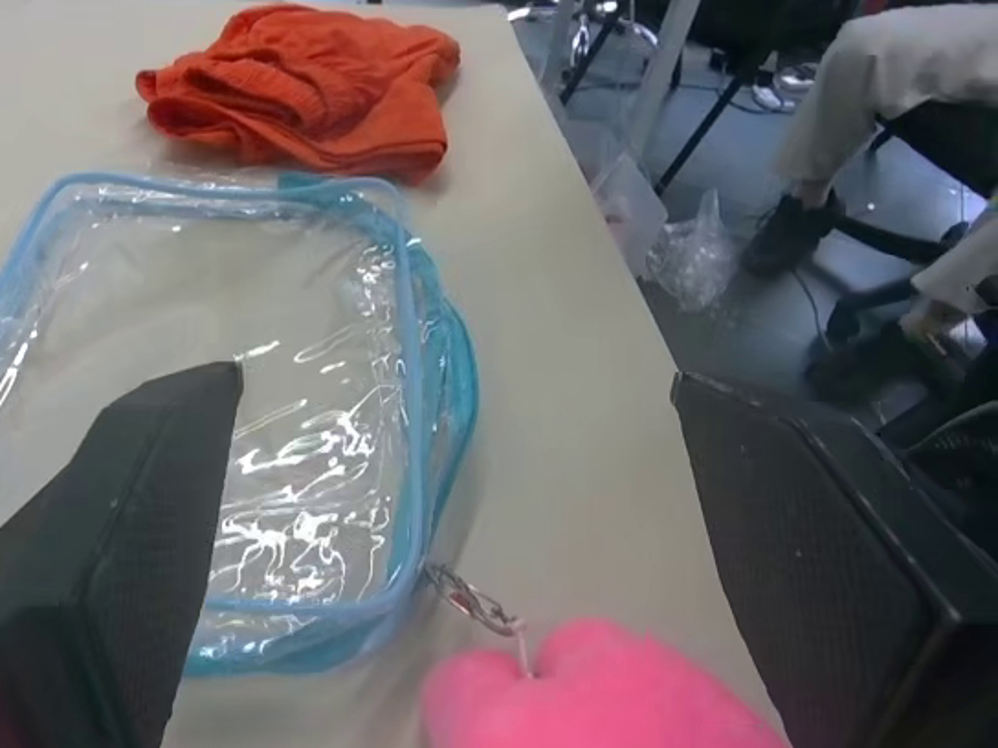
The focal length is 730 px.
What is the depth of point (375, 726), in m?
0.209
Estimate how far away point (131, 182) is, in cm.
40.9
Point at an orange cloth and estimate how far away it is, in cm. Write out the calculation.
Location: (323, 90)
Endpoints: (161, 69), (438, 108)
Size in pixels = √((438 - 161)² + (108 - 69)²) = 280 px
Actual size ≈ 17.8 cm
Distance from the camera = focal length × actual size / size in pixels = 730 × 17.8 / 280 = 46.4 cm
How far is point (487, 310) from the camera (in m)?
0.346
